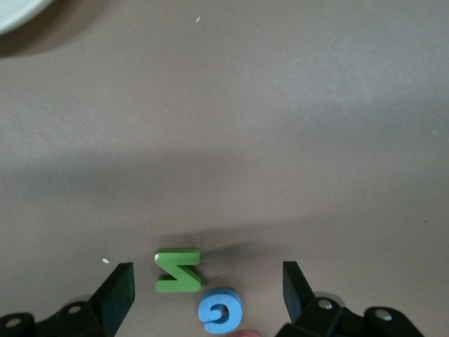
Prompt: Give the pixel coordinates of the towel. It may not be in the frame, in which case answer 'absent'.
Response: absent

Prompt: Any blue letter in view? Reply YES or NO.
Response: YES

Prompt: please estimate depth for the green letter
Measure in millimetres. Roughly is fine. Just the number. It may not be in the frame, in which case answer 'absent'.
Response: 189

